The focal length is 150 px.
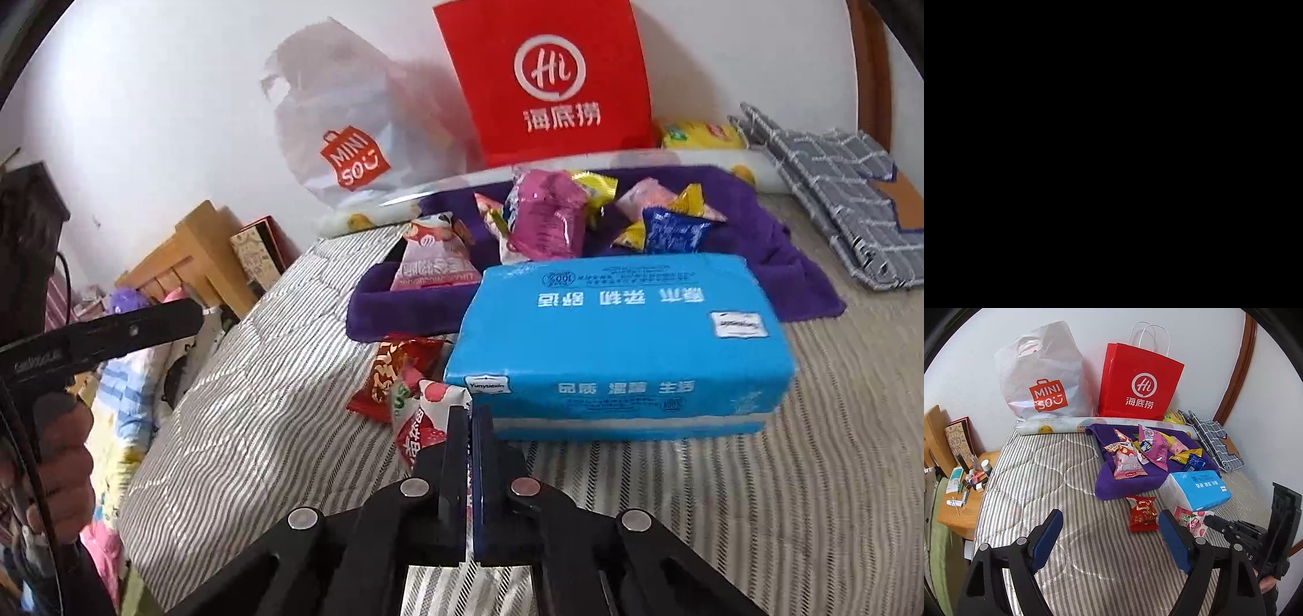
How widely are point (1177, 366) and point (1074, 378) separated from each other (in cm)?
31.7

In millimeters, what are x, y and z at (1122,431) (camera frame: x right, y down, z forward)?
(33, -118, 402)

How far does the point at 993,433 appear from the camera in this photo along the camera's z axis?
46.4 centimetres

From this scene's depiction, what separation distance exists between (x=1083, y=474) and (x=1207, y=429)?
0.58 m

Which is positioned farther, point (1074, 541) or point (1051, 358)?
point (1051, 358)

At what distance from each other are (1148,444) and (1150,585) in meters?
0.29

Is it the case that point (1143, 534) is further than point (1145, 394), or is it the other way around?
point (1145, 394)

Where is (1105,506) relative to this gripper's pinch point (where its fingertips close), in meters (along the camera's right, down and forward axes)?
(-0.009, 0.024, 0.120)

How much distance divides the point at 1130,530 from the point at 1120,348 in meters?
0.43

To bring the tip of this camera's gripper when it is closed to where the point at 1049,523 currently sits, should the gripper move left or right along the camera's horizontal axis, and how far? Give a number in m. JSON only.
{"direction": "left", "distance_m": 0.041}

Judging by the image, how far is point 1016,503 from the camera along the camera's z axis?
0.711ft

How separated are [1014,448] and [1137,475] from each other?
306mm

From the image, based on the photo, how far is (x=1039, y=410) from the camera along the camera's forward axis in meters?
0.34

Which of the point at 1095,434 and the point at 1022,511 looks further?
the point at 1095,434

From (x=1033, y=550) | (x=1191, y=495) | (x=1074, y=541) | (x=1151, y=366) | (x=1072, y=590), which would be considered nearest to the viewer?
(x=1033, y=550)

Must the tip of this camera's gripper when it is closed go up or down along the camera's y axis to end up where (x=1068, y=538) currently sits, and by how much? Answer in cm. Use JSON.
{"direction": "down", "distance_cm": 6.3}

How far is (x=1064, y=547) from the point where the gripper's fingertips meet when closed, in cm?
11.3

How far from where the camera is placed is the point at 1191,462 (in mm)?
323

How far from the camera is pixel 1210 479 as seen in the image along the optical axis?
26.0cm

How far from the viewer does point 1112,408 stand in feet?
1.42

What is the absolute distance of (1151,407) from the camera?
1.466ft

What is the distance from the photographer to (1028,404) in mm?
316

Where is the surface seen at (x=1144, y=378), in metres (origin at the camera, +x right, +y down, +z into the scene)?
(0.103, -0.287, 0.366)

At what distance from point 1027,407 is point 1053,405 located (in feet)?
0.25

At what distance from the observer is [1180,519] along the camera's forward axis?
212mm

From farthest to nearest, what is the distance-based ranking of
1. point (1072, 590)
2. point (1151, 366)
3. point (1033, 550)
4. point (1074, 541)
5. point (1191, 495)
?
point (1151, 366) > point (1191, 495) > point (1074, 541) > point (1072, 590) > point (1033, 550)

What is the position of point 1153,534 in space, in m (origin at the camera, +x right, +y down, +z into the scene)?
(0.073, 0.105, 0.222)
